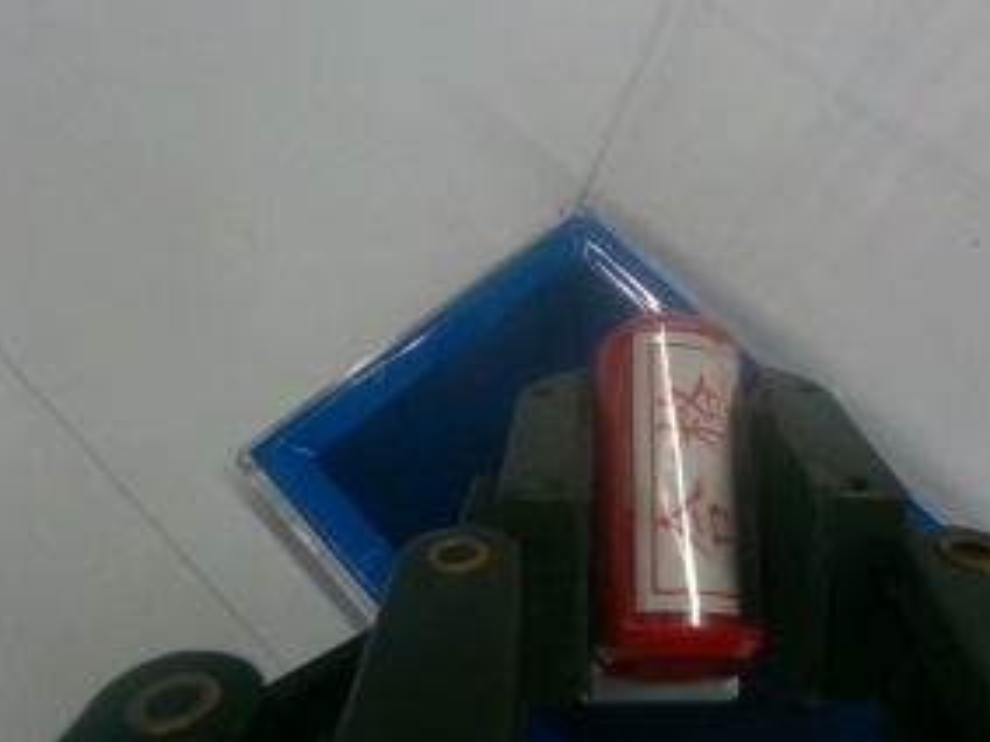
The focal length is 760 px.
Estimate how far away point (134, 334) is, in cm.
15.9
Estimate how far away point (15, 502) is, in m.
0.141
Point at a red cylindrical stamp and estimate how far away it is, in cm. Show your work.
Pixel: (669, 495)
Endpoints: (674, 316), (679, 680)
Size in pixels = √((679 - 674)² + (680 - 316)²) = 364 px
Actual size ≈ 4.4 cm
Depth = focal length × actual size / size in pixels = 760 × 4.4 / 364 = 9.2 cm
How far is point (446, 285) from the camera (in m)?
0.172
